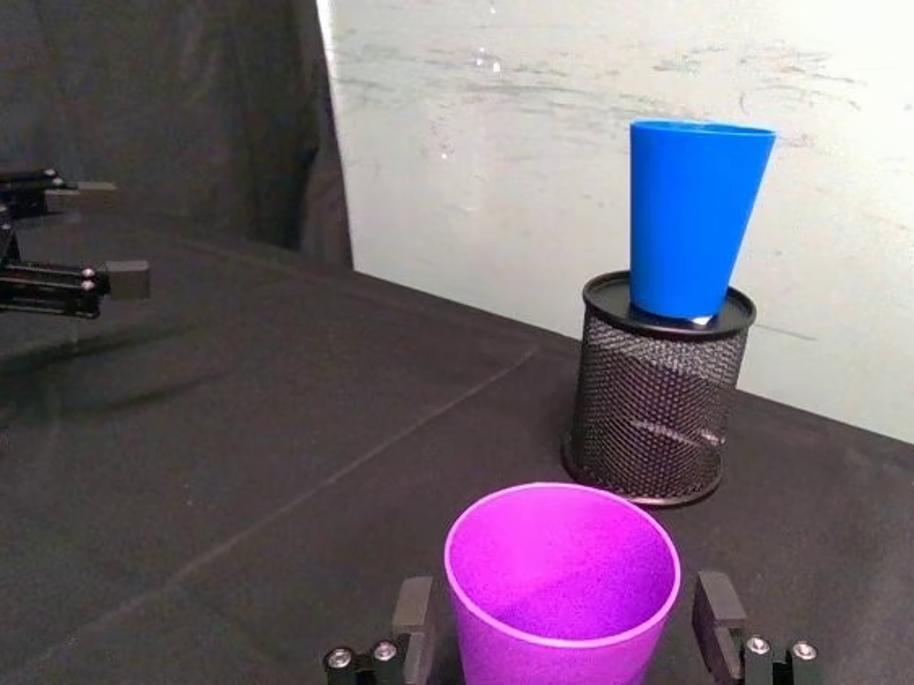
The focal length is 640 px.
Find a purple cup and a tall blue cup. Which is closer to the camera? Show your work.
Purple cup: pixel (564, 575), depth ≈ 21.1 cm
Tall blue cup: pixel (698, 171), depth ≈ 26.1 cm
Depths: 21.1 < 26.1
Closer: purple cup
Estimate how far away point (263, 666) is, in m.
0.229
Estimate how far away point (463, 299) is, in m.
0.956
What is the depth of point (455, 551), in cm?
17.3
